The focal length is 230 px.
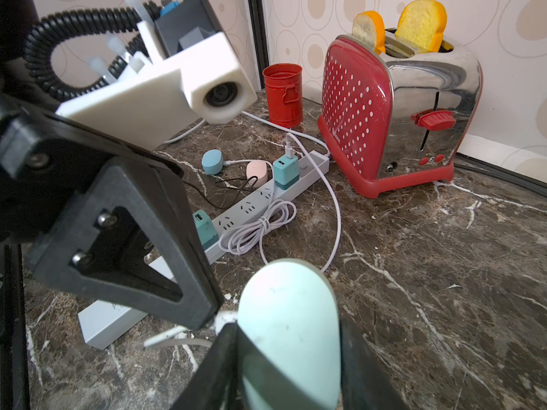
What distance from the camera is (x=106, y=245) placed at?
0.119m

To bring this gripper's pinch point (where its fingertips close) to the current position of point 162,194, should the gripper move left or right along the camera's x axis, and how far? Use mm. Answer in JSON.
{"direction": "left", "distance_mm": 64}

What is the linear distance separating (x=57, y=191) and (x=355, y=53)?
38.3cm

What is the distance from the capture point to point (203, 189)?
0.473 meters

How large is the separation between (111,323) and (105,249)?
0.735ft

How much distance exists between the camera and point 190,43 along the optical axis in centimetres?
11.2

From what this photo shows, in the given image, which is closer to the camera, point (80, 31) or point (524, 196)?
point (80, 31)

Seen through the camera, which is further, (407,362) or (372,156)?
(372,156)

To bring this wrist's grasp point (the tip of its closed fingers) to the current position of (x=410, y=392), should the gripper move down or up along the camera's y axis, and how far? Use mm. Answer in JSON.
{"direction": "down", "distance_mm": 126}

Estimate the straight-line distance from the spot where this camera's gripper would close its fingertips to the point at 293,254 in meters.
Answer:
0.252

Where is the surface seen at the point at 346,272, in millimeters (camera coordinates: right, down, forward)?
(103, 88, 315)

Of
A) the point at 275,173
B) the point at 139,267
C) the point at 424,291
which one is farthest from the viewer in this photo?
the point at 275,173

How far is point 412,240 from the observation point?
0.333 m

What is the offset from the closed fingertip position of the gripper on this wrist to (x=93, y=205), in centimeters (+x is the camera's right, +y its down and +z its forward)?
(-8.9, -5.0, 1.5)

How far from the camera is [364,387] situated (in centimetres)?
6.2

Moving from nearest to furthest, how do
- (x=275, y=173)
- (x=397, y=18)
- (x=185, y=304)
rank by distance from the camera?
(x=185, y=304) < (x=275, y=173) < (x=397, y=18)

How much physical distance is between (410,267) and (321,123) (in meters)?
0.350

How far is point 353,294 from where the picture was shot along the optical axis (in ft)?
0.966

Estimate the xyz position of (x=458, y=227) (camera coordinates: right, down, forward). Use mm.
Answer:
(289, 33, 338)

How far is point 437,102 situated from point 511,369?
0.300 m

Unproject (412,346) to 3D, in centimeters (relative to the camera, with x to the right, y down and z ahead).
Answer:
(15.7, 14.8, 24.8)

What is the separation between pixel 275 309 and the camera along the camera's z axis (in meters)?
0.089

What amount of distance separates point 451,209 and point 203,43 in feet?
1.384

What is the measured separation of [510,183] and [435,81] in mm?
256

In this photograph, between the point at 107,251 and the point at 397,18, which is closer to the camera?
the point at 107,251

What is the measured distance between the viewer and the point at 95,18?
0.123 meters

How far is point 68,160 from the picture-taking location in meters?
0.098
